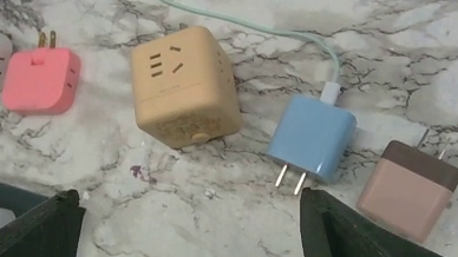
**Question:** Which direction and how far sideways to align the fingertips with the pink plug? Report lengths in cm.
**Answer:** left by 13.1 cm

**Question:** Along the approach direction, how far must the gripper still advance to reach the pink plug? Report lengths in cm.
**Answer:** approximately 20.6 cm

